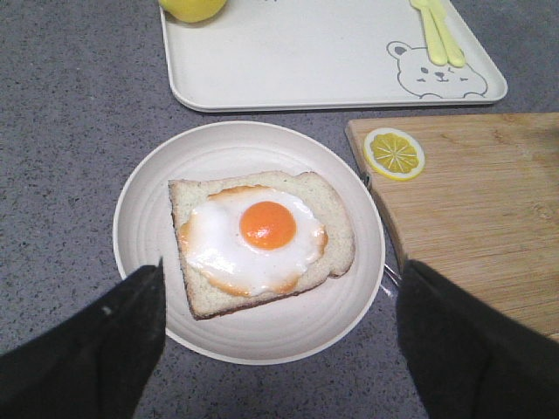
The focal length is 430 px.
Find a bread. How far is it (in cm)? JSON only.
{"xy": [208, 301], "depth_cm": 28.4}
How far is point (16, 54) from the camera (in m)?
0.394
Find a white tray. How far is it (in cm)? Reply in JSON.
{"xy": [266, 54], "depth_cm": 46.1}
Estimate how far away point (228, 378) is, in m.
0.278
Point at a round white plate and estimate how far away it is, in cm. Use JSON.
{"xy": [290, 329], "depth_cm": 29.4}
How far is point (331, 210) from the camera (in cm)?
34.0
